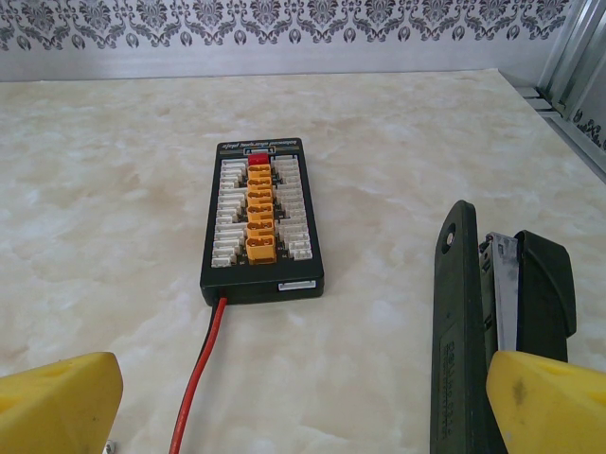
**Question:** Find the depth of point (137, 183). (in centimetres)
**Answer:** 29.3

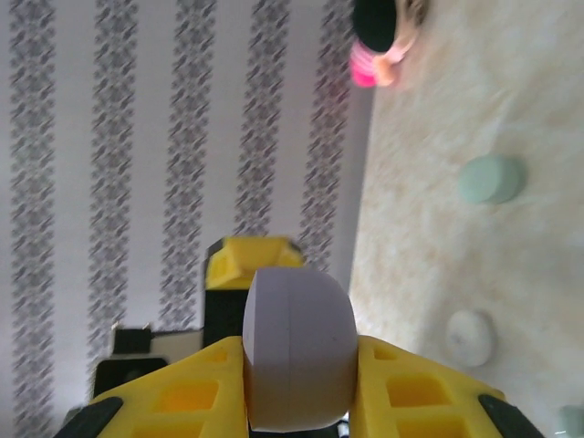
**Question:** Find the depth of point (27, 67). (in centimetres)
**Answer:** 62.7

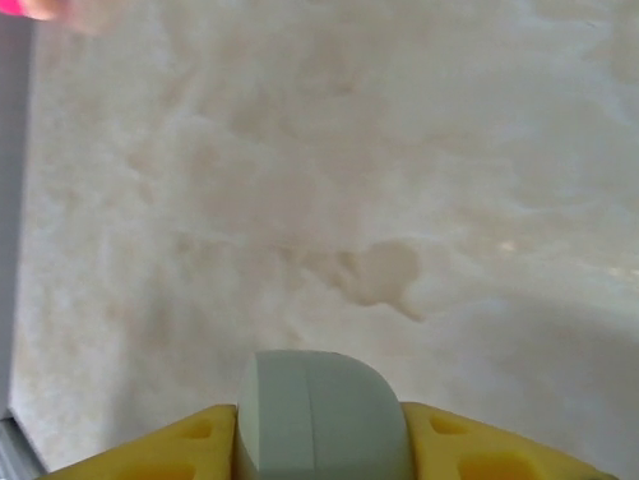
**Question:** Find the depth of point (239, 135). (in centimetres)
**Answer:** 25.9

